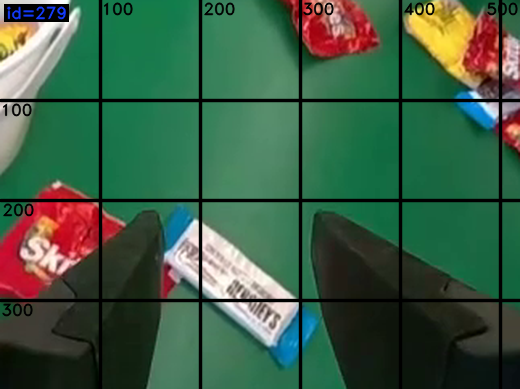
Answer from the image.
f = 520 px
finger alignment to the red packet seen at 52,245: left by 8 centimetres; down by 8 centimetres
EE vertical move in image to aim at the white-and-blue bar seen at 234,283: down
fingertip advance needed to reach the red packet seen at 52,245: 13 centimetres
